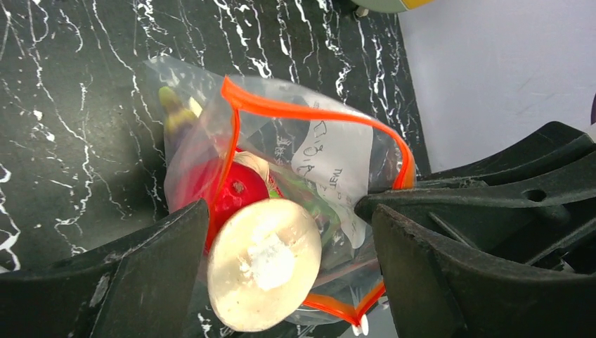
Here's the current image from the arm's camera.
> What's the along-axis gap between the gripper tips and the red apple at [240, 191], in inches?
About 1.3 in along the axis.
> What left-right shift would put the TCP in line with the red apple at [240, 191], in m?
0.031 m left or so.
